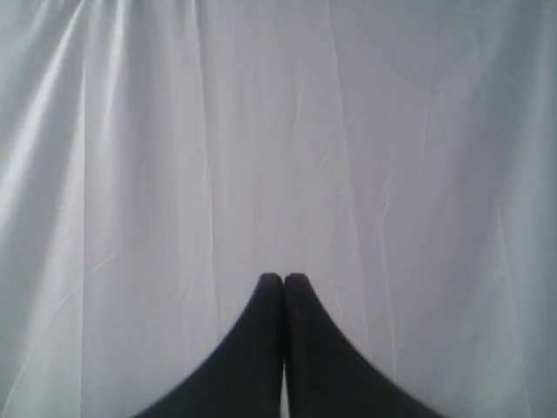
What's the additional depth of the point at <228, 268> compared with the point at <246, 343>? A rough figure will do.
49 centimeters

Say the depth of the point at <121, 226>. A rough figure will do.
58 centimeters

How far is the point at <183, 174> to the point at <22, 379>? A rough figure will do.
33 centimeters

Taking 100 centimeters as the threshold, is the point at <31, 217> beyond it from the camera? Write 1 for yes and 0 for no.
0

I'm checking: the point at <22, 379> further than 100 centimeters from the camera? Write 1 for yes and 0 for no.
0

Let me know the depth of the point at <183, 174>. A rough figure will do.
59 centimeters

